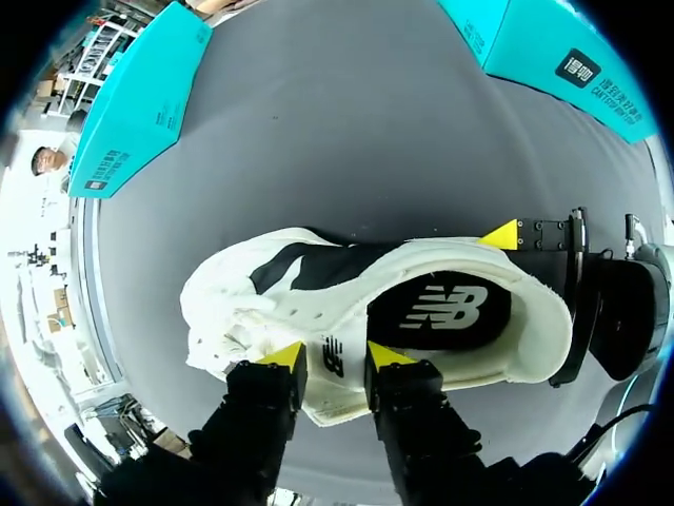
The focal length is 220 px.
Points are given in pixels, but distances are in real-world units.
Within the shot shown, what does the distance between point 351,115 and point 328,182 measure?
6.9cm

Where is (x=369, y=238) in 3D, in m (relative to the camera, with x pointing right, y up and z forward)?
(0.028, 0.016, 0.179)

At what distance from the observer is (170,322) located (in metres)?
0.26

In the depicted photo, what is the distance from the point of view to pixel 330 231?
0.614 ft

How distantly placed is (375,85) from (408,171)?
9.5 centimetres

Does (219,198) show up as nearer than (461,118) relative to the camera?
No

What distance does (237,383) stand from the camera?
7.1 centimetres

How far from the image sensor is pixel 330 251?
0.13 m

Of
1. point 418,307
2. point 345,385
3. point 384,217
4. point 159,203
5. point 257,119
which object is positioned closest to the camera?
point 345,385

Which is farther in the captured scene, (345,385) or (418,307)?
(418,307)

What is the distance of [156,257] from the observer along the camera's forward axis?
0.848 feet

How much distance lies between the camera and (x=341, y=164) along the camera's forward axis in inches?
7.06

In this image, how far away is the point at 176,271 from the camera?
0.804 feet

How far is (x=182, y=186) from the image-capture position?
0.758 feet

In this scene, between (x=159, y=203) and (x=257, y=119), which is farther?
(x=159, y=203)

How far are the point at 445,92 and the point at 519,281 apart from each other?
181 millimetres

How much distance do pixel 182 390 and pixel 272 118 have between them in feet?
1.48

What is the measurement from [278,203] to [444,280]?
0.505 ft

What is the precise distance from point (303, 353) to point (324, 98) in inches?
8.47

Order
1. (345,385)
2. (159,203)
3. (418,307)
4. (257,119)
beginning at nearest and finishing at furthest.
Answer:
(345,385), (418,307), (257,119), (159,203)

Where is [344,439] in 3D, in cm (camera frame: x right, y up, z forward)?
(1.2, -21.9, 20.5)

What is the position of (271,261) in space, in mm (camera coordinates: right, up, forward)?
(-43, -2, 146)

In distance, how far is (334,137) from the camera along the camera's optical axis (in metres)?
0.18
